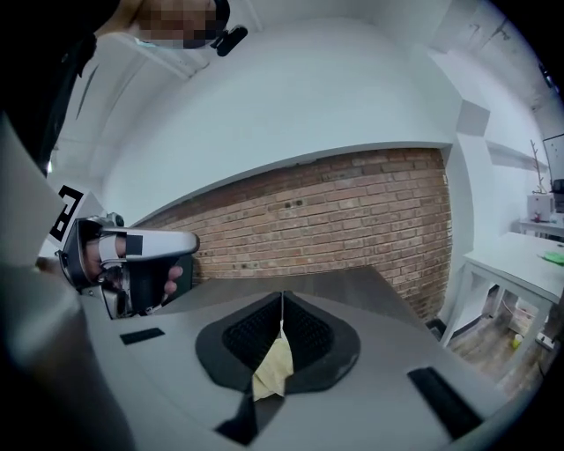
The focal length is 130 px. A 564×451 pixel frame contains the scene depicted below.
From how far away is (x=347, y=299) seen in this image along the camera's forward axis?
469 millimetres

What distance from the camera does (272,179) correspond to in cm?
77.3

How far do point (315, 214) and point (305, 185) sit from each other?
174mm

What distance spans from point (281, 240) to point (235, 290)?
40.6 centimetres

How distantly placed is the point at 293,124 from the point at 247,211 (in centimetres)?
57.0

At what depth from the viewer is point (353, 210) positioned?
686 mm

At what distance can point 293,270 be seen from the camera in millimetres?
798

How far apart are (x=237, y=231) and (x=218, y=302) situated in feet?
1.48

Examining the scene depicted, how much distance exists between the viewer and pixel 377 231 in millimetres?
663

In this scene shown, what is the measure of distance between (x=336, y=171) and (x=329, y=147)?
0.16m

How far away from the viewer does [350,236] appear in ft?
2.31

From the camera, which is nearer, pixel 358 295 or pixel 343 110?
pixel 358 295

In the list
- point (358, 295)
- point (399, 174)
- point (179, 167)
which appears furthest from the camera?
point (179, 167)

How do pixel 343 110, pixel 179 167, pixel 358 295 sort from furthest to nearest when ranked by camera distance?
pixel 179 167, pixel 343 110, pixel 358 295

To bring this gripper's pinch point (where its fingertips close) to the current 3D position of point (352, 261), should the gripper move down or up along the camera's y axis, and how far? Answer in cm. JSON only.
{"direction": "down", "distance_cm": 15.1}

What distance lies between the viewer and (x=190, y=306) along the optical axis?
22.19 inches

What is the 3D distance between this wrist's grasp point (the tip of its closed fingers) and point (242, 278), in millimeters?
867

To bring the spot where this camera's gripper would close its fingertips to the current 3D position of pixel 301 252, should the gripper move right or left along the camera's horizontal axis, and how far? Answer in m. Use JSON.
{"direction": "right", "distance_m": 0.120}

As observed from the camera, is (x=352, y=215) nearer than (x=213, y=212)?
Yes

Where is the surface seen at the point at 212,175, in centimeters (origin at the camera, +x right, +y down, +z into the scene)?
(-42.0, -30.4, 72.2)

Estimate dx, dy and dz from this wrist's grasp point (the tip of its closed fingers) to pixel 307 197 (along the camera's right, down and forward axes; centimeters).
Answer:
(14.5, -21.4, 63.2)

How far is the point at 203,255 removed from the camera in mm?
962

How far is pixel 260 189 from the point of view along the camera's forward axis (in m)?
0.80

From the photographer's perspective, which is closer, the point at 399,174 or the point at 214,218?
the point at 399,174

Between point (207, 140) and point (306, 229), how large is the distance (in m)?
0.85

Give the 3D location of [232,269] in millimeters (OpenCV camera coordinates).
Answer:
(-364, 310, 905)

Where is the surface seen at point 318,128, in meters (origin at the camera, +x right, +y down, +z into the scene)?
(0.177, -0.484, 0.561)
